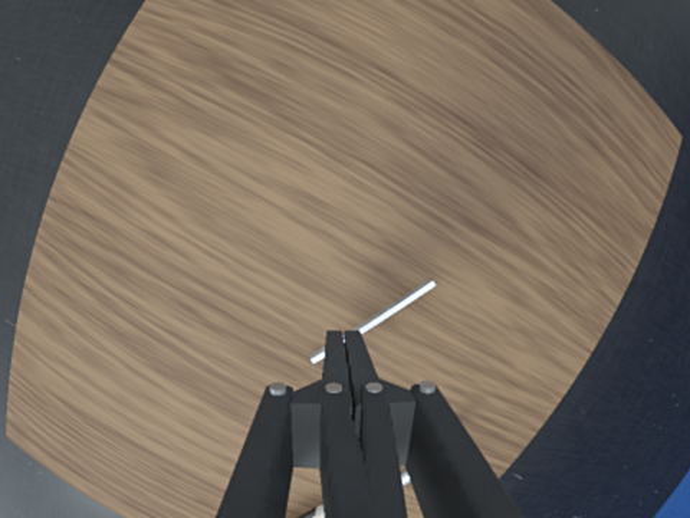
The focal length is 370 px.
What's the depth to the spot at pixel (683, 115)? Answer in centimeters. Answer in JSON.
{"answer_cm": 16.1}
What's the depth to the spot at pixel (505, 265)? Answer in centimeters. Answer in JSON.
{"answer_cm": 16.7}
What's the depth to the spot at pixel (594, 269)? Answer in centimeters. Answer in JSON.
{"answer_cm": 17.2}
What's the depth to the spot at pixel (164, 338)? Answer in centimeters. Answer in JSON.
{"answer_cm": 16.3}
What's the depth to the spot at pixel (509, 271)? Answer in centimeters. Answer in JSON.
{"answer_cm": 16.8}
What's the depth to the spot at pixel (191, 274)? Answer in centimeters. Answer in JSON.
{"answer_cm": 15.8}
